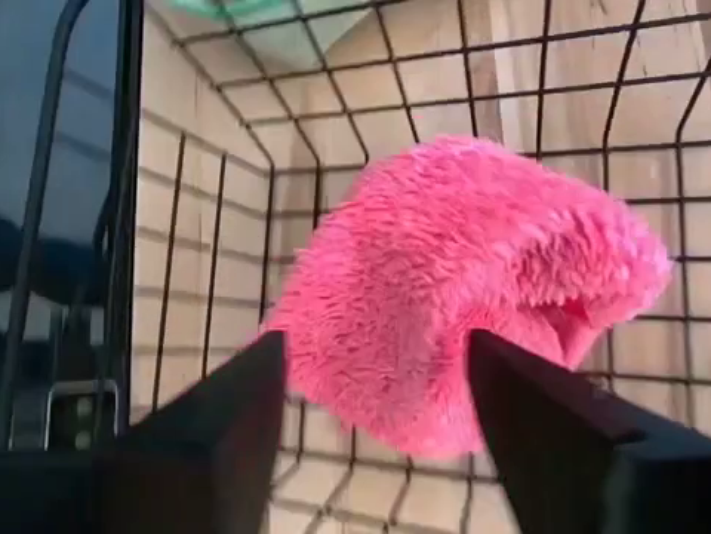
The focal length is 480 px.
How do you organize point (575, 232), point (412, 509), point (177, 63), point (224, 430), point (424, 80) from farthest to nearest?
point (177, 63), point (424, 80), point (412, 509), point (575, 232), point (224, 430)

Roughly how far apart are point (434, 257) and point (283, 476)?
185mm

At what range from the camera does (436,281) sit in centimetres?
11.5

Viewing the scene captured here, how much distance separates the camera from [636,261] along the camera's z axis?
0.115m

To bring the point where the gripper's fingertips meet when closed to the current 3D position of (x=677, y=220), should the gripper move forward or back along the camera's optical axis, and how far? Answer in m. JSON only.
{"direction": "forward", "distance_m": 0.102}

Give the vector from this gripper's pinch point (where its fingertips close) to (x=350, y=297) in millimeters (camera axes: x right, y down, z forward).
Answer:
(-8, -11, 13)

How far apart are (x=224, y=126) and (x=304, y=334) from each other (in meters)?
0.210

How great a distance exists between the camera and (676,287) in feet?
0.679

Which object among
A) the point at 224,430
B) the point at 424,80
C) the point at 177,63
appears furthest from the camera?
the point at 177,63

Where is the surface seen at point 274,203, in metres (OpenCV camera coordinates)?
(-0.047, -0.036, 0.276)

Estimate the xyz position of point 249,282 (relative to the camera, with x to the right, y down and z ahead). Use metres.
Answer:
(-0.061, 0.009, 0.275)

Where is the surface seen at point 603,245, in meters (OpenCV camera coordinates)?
(0.057, -0.005, 0.112)

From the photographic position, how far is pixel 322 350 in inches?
4.95

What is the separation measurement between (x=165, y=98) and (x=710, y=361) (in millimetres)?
331

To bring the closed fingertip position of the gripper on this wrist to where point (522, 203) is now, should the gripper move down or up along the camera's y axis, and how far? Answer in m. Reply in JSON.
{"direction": "up", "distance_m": 0.033}

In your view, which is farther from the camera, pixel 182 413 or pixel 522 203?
pixel 522 203

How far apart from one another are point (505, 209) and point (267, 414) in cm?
7.0

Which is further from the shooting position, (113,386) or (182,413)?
(113,386)

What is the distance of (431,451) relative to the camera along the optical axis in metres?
0.128

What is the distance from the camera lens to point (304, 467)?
0.814 ft

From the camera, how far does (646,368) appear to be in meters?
0.207

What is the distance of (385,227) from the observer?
0.393 ft

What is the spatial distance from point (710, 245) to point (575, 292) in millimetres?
131

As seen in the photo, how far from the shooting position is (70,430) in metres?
0.250

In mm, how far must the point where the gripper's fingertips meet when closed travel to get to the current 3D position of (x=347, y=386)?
23

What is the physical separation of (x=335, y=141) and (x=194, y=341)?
143mm

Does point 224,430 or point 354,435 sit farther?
point 354,435
